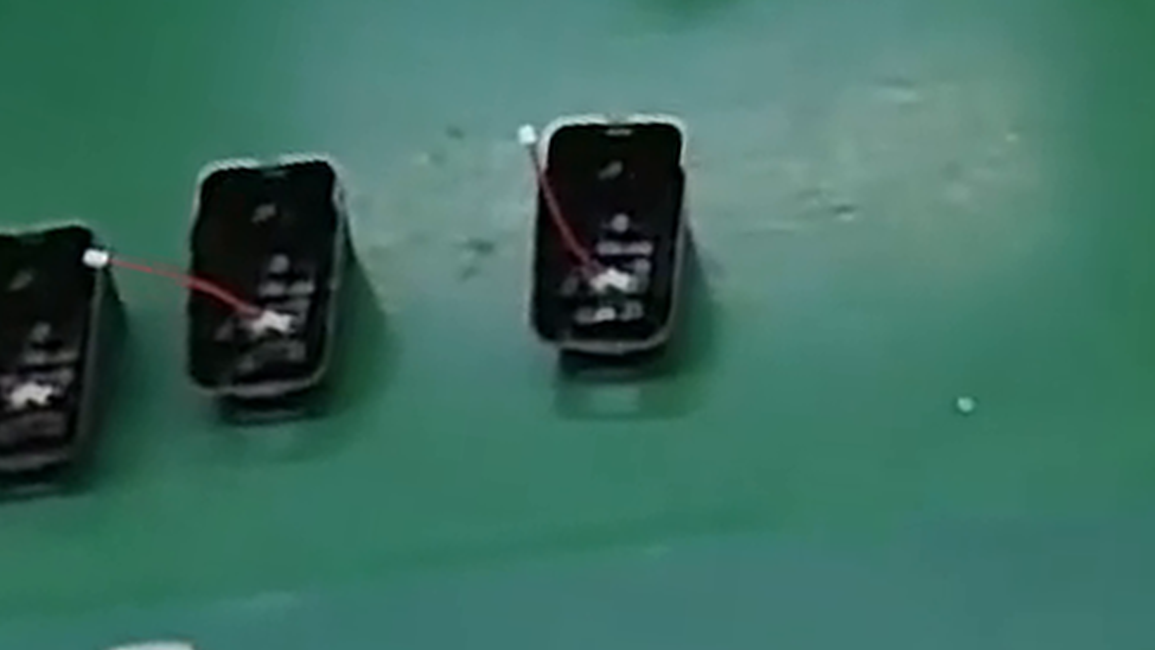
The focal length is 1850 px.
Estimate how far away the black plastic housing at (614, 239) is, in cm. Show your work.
Edge pixels: (603, 117), (613, 363)
Real size ≈ 7.2 cm
Size in pixels = √((613 − 603)² + (363 − 117)²) = 246 px
Depth = focal length × real size / size in pixels = 1850 × 7.2 / 246 = 54.1 cm
